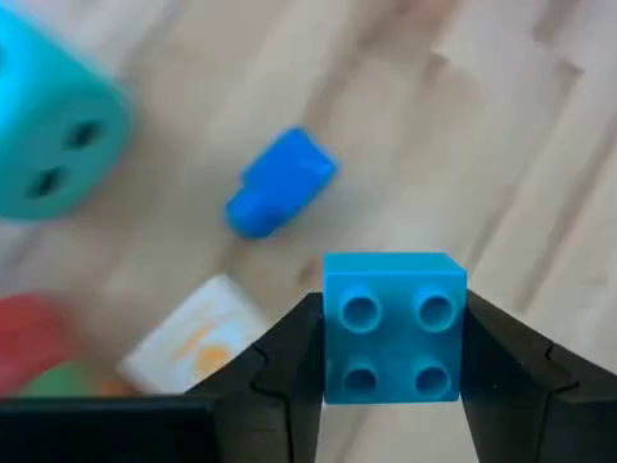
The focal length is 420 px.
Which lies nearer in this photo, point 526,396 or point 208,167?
point 526,396

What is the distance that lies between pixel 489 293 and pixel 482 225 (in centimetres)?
4.2

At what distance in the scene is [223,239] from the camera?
24.3 cm

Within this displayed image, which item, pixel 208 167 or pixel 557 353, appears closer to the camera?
pixel 557 353

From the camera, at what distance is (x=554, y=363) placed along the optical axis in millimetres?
63

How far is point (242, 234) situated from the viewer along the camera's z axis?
0.796 ft

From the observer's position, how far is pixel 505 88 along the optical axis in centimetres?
24.7

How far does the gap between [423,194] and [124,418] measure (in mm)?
227

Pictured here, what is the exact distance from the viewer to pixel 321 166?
21.2 centimetres

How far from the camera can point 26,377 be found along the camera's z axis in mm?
187

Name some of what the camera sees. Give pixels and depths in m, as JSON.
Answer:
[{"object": "small light-blue plastic block", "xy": [395, 344], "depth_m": 0.088}, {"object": "small darker-blue plastic block", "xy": [279, 183], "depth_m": 0.212}, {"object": "small picture card", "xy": [188, 337], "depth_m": 0.222}]

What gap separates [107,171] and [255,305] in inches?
4.32

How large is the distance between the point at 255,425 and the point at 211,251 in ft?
0.656

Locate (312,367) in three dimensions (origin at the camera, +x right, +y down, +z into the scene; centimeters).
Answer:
(0.1, 2.6, 7.8)

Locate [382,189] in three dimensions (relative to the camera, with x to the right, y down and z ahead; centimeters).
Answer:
(4.4, -2.5, 24.4)

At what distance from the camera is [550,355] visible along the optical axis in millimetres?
66

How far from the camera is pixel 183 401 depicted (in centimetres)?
3.7
